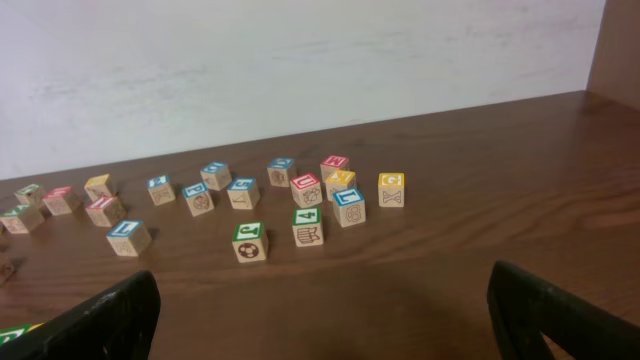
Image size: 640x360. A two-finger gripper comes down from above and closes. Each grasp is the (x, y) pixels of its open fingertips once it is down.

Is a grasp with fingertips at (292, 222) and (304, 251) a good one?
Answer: Yes

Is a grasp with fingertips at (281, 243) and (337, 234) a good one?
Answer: Yes

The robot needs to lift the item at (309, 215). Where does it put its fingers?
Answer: [[286, 235], [333, 230]]

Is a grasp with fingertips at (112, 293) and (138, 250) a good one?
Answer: No

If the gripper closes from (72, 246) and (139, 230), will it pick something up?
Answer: No

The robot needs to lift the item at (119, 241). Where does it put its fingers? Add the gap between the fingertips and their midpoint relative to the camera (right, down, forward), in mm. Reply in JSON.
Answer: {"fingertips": [[105, 245], [161, 241]], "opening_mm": 73, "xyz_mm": [-220, 78, 387]}

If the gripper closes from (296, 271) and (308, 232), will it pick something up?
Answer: No

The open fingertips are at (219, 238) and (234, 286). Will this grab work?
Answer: No

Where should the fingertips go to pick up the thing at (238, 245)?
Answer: [[231, 250], [277, 245]]

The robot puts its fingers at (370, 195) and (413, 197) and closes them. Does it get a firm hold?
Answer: Yes

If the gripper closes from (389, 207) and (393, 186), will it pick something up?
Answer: Yes

